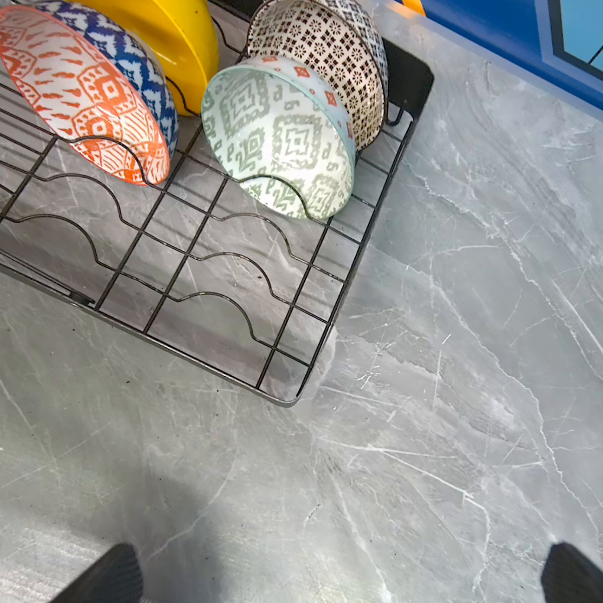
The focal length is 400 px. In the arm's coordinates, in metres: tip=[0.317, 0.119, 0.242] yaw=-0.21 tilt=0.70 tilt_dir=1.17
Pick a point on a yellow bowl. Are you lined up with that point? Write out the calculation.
Yellow bowl: pixel (167, 19)
Where the gripper would land if lowered straight down: (296, 472)
Offset right in the image ≈ -0.097 m
Offset up in the image ≈ 0.276 m
Image right, in the arm's axes = (cos(yaw), sin(yaw)) = (cos(-0.21), sin(-0.21)) = (0.978, -0.208)
Image up, in the arm's axes = (-sin(yaw), cos(yaw)) = (0.208, 0.978)
Move = offset right × image right + offset up × image up = -0.097 × (0.978, -0.208) + 0.276 × (0.208, 0.978) = (-0.037, 0.290) m
New position = tip + move = (0.317, 0.119) + (-0.037, 0.290) = (0.280, 0.409) m
Length of the move = √((-0.037)² + 0.290²) = 0.292 m
Lined up (within 0.02 m)? 0.292 ≥ 0.02, so no
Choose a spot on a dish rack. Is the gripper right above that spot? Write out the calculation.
Dish rack: pixel (222, 280)
Where the gripper would land if lowered straight down: (296, 472)
Offset right in the image ≈ -0.065 m
Offset up in the image ≈ 0.144 m
Image right, in the arm's axes = (cos(yaw), sin(yaw)) = (cos(-0.21), sin(-0.21)) = (0.978, -0.208)
Image up, in the arm's axes = (-sin(yaw), cos(yaw)) = (0.208, 0.978)
Move = offset right × image right + offset up × image up = -0.065 × (0.978, -0.208) + 0.144 × (0.208, 0.978) = (-0.034, 0.154) m
New position = tip + move = (0.317, 0.119) + (-0.034, 0.154) = (0.283, 0.273) m
Length of the move = √((-0.034)² + 0.154²) = 0.158 m
Lined up (within 0.02 m)? 0.158 ≥ 0.02, so no
